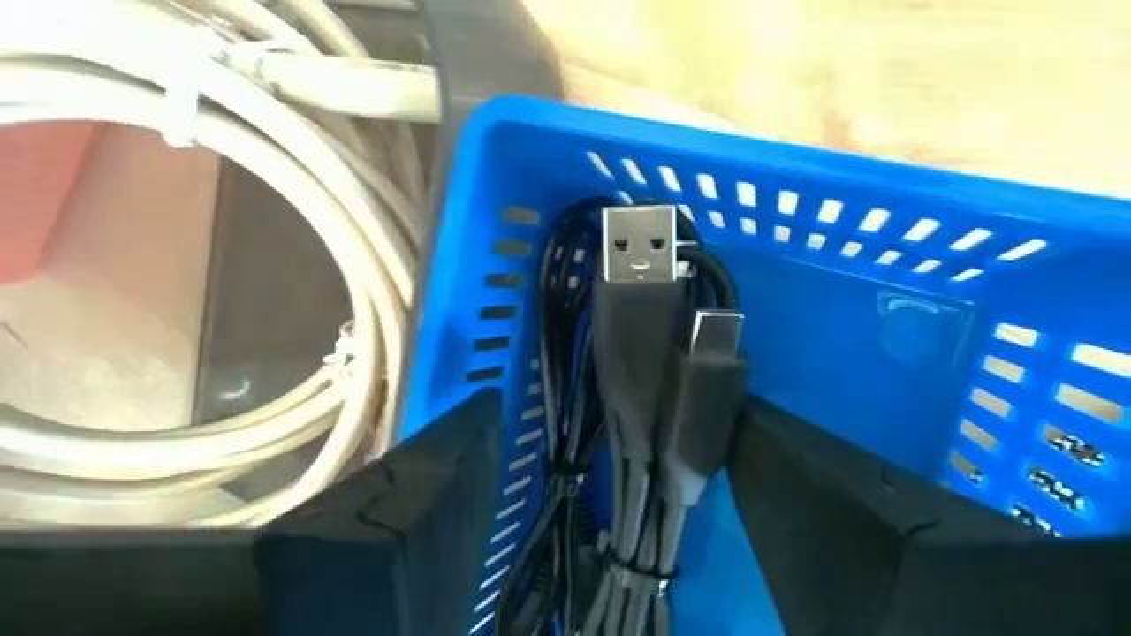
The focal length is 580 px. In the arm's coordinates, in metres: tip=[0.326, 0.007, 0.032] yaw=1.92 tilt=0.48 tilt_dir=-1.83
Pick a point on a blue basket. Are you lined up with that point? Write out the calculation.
Blue basket: at (919, 281)
Spot straight below the gripper: (618, 412)
Gap right in the image ≈ 0.055 m
Gap up in the image ≈ 0.025 m
Image right, in the arm's axes = (cos(yaw), sin(yaw)) = (cos(1.92), sin(1.92)) = (-0.342, 0.940)
Image up, in the arm's axes = (-sin(yaw), cos(yaw)) = (-0.940, -0.342)
Move = gap right × image right + gap up × image up = 0.055 × (-0.342, 0.940) + 0.025 × (-0.940, -0.342) = (-0.042, 0.043) m
New position = tip + move = (0.326, 0.007) + (-0.042, 0.043) = (0.284, 0.050) m
Length of the move = √((-0.042)² + 0.043²) = 0.060 m
Lined up (within 0.02 m)? 0.060 ≥ 0.02, so no
